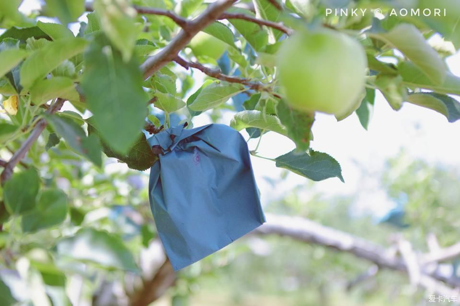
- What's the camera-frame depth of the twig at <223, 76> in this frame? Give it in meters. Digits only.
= 0.731
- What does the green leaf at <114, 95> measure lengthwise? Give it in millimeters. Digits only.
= 95
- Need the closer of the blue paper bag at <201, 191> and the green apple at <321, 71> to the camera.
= green apple
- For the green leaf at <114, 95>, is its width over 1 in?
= Yes.
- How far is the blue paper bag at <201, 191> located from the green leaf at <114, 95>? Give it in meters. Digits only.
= 0.214
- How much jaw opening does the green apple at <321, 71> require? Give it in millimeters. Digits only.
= 68
